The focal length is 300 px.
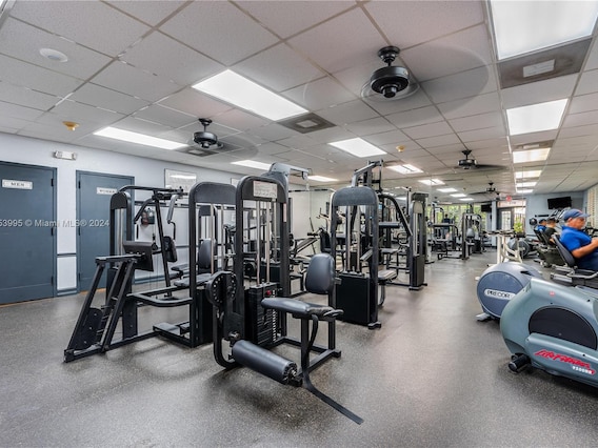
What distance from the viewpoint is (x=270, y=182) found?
9.15 ft

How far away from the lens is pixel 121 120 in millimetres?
4520

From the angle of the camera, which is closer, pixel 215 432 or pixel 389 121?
pixel 215 432

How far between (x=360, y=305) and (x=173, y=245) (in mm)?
2563

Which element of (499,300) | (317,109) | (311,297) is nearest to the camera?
(499,300)

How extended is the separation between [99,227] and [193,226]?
4197 mm

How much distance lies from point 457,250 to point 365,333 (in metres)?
10.2

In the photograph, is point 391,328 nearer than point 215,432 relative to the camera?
No

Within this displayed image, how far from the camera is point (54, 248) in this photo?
5.56 meters

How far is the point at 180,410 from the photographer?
2.06 meters

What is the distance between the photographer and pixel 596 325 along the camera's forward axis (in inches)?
79.2

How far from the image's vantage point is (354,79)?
3.21 m

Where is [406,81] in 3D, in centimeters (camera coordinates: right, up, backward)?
(100, 131, -274)

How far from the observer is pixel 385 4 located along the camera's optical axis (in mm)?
2104

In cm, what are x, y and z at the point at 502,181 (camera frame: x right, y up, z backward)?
(669, 140, -964)

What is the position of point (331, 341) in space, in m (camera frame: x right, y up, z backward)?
(0.31, -1.10, -2.83)

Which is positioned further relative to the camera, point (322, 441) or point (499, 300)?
point (499, 300)

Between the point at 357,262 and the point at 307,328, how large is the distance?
1930 millimetres

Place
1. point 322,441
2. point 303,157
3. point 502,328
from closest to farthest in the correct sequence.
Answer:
point 322,441 < point 502,328 < point 303,157

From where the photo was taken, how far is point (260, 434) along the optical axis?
179cm

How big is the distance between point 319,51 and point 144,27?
1.42 meters

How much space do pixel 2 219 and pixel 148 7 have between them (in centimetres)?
489

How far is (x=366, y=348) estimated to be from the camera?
301 cm
